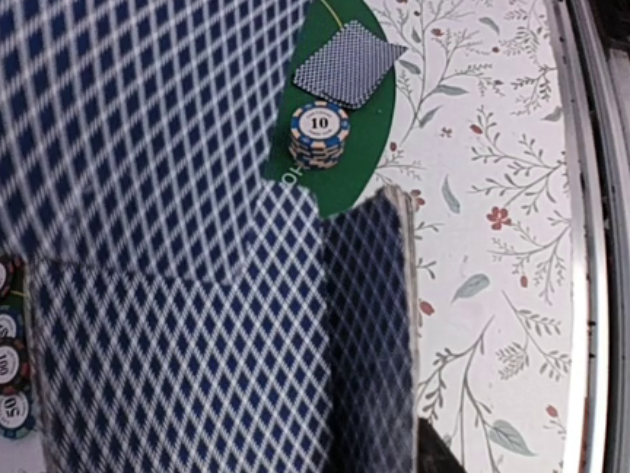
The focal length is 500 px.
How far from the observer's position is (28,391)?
27.3 centimetres

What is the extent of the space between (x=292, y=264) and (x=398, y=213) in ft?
0.065

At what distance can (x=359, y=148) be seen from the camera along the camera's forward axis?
1.176 ft

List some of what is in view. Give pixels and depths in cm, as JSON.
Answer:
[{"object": "deck", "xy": [220, 384], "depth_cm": 6.8}, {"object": "face-down card", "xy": [347, 64], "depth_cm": 39.5}]

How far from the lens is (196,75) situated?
0.211 ft

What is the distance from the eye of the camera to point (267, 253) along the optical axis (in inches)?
3.13

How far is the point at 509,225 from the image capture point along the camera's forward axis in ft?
1.078

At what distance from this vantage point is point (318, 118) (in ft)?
1.091

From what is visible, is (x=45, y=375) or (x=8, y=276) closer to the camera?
(x=45, y=375)

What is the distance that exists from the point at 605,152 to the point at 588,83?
3.48 inches

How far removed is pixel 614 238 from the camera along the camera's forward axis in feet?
1.100

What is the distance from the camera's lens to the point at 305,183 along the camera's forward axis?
0.344 metres

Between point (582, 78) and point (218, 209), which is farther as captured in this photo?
point (582, 78)

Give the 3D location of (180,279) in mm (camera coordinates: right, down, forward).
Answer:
(-18, 6, 65)

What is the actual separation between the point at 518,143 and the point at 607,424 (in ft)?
0.715

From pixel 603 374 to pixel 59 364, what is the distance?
341 millimetres

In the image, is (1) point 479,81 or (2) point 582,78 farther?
(2) point 582,78

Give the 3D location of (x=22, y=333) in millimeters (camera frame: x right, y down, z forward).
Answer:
(-195, 69, 292)
